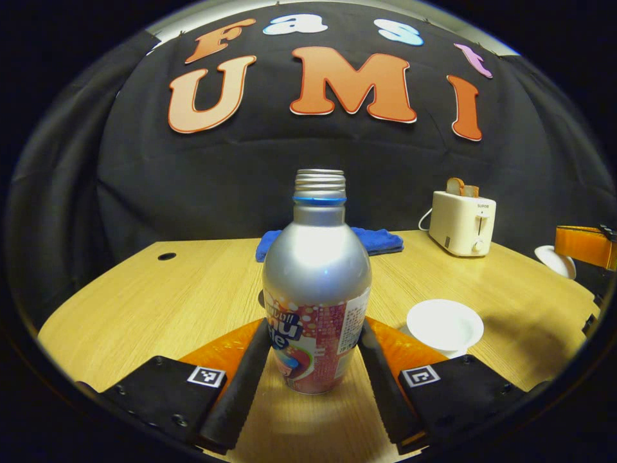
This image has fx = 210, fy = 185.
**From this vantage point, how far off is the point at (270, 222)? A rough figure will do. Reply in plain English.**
The point at (270, 222) sits 57cm from the camera.

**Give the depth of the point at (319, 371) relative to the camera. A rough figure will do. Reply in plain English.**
The distance from the camera to the point at (319, 371) is 10cm.

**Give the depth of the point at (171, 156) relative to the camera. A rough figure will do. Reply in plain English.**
Measured from the camera, the point at (171, 156) is 45cm away.

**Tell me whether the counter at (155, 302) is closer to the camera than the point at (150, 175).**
Yes

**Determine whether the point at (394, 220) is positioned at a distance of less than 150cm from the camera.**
Yes

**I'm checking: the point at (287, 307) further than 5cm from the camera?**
Yes

